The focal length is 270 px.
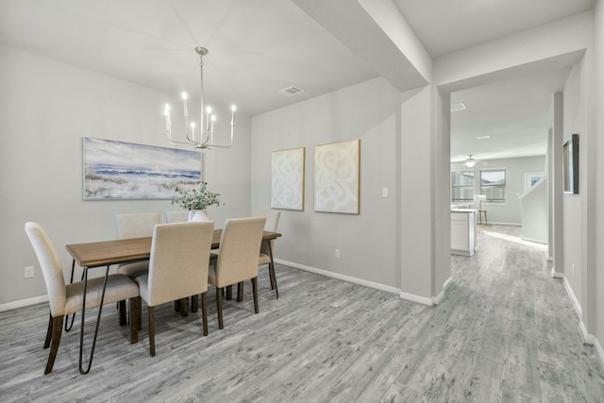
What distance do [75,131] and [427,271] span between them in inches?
169

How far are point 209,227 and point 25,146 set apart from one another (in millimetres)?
2406

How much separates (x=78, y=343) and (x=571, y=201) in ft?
16.3

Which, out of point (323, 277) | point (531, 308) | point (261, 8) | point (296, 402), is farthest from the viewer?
point (323, 277)

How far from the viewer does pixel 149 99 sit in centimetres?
370

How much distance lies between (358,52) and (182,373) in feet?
9.07

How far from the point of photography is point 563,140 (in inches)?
137

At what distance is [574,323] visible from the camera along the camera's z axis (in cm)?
245

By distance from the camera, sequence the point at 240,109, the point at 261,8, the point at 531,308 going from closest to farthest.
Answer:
the point at 261,8 < the point at 531,308 < the point at 240,109

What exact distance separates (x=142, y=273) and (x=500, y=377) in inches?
115

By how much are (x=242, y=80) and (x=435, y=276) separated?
3.32 m

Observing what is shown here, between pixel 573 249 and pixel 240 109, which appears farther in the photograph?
pixel 240 109

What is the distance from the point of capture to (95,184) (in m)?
3.25

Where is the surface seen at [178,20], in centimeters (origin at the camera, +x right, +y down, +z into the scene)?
(-105, -155, 228)

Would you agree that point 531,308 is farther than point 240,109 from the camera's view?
No

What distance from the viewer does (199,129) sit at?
4176 mm

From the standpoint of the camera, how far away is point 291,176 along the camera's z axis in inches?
172

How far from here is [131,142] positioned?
354cm

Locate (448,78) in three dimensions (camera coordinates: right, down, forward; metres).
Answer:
(1.53, -1.28, 2.79)

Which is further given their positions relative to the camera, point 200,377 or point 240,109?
point 240,109

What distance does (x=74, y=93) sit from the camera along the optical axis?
3.11 m

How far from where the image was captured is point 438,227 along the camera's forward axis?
3.02 meters

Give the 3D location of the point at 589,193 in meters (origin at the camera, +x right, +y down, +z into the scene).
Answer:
(2.24, -0.07, 2.08)
